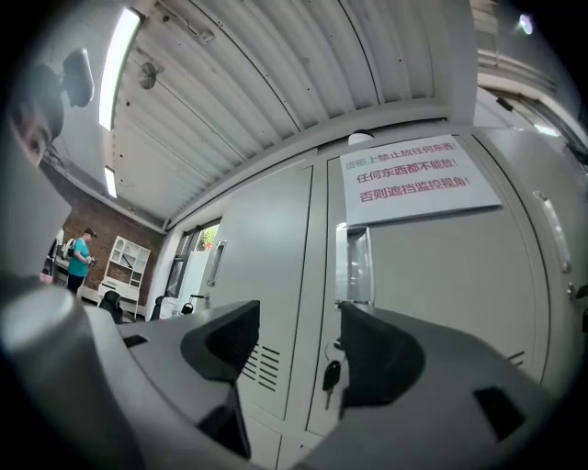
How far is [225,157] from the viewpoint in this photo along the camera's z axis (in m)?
1.429

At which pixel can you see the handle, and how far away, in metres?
[358, 266], 0.146 metres

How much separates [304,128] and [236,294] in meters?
1.398

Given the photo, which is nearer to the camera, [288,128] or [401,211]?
[401,211]

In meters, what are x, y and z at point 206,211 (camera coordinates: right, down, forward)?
(-1.481, -0.387, 2.045)

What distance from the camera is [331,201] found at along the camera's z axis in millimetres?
205

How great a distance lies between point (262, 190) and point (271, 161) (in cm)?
111.5

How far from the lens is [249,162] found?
141.0 centimetres

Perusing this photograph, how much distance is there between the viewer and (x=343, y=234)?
6.80 inches

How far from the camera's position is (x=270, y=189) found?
1.000ft

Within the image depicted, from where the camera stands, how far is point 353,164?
213mm

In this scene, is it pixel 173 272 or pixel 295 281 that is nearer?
pixel 295 281

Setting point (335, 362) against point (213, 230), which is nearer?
point (335, 362)

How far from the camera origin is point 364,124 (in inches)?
31.95

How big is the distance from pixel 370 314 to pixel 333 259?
0.106 meters

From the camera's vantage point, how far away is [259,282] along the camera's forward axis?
209 millimetres

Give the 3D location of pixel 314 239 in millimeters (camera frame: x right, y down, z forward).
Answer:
(26, 6, 192)

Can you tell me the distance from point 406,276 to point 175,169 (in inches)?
101.74
